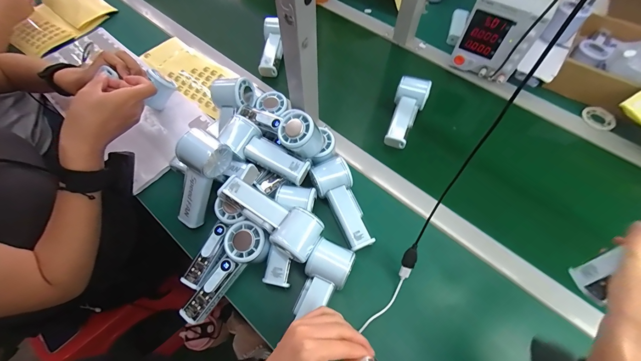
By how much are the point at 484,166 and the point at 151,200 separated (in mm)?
666

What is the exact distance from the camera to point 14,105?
74.5cm

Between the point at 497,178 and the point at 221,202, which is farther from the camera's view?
the point at 497,178

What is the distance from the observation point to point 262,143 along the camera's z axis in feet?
1.505

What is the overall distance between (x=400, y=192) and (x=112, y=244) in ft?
1.893

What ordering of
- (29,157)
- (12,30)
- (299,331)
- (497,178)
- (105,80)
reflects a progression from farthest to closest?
1. (12,30)
2. (497,178)
3. (29,157)
4. (105,80)
5. (299,331)

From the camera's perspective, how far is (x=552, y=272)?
47.0 cm

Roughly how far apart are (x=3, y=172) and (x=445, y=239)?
64.7 centimetres

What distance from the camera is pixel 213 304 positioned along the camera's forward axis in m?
0.392

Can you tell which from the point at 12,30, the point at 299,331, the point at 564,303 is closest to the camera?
the point at 299,331

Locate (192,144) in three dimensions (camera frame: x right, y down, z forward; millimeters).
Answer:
(-180, -50, 393)

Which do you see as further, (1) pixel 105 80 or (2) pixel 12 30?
(2) pixel 12 30

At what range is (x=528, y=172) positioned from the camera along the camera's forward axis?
0.552m

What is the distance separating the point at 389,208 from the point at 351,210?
7.3cm

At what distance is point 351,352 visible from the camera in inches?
10.99

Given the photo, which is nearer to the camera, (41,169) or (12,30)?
(41,169)

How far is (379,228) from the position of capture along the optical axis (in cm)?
46.9

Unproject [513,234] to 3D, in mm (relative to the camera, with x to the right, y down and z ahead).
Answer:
(367, 103, 531)

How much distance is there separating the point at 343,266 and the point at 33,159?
1.747ft

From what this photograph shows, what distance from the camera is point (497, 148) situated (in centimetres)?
58.6

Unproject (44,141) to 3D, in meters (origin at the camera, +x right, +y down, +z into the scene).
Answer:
(-0.803, -0.113, 0.813)

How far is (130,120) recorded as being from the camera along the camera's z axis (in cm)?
40.0

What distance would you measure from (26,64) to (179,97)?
0.915 feet
